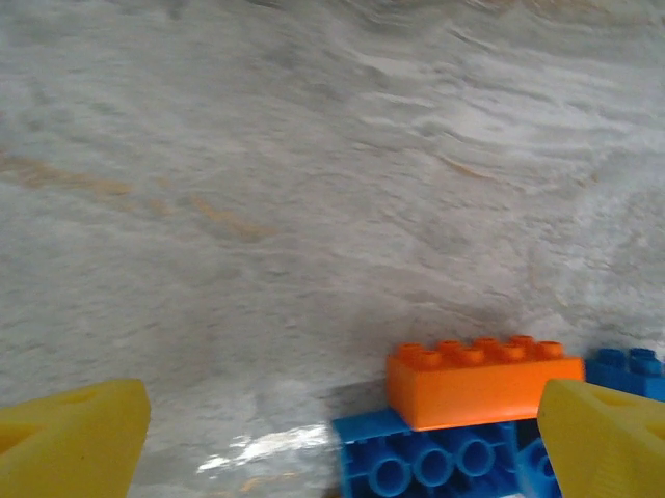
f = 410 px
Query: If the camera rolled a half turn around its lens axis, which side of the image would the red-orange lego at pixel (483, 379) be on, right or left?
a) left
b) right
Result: a
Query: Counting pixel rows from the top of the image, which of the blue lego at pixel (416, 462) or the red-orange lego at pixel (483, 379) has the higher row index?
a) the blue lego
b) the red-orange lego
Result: a
